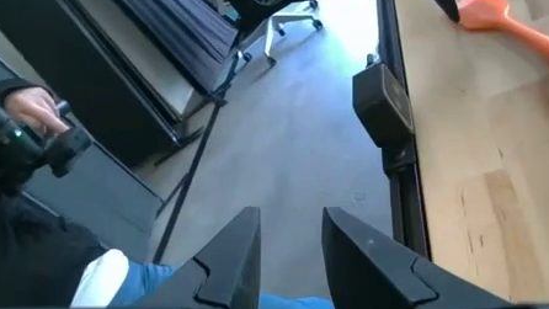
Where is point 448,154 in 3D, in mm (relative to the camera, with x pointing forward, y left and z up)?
(278, -120, 0)

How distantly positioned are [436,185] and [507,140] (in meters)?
0.052

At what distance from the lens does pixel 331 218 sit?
0.096 metres

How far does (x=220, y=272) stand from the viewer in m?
0.066

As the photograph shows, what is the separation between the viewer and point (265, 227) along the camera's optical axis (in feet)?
5.366

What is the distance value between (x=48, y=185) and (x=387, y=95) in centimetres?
179.2

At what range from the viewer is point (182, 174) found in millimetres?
2432

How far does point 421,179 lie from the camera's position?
278 millimetres

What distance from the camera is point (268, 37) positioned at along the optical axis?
9.752 ft

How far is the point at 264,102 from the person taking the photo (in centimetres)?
242.7

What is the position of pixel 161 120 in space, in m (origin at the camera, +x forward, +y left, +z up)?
(2.811, 0.808, 0.248)

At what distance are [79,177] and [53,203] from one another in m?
0.213

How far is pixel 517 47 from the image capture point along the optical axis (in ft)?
1.011

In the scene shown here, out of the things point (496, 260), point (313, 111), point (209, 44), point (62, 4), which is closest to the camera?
point (496, 260)

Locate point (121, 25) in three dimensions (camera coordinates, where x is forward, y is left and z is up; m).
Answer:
(2.626, 1.037, 0.875)

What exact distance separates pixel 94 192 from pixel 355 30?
1699 millimetres

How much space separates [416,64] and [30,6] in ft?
8.537

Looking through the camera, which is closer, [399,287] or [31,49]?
[399,287]

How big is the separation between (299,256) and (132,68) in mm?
1898

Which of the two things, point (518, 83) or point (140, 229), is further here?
point (140, 229)

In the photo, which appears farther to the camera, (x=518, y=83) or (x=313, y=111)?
(x=313, y=111)

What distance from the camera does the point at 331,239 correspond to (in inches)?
3.73

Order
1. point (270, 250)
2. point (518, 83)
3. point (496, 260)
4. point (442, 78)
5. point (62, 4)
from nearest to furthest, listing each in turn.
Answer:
point (496, 260) → point (518, 83) → point (442, 78) → point (270, 250) → point (62, 4)
